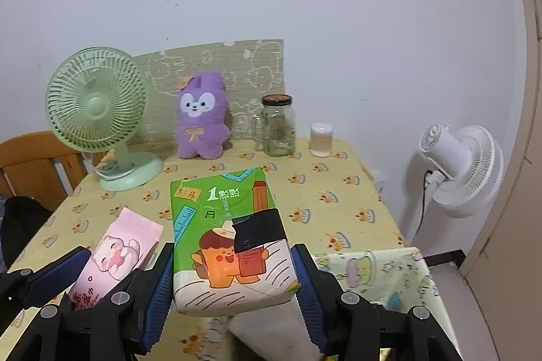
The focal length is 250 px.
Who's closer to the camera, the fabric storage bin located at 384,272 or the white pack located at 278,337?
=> white pack
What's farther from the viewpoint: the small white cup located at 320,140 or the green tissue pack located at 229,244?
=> small white cup
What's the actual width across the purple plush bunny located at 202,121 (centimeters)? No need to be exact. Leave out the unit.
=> 12
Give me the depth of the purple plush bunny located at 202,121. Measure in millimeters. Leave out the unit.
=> 585
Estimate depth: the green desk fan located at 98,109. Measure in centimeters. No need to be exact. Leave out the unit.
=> 40
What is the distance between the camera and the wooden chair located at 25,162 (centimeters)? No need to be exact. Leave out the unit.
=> 78
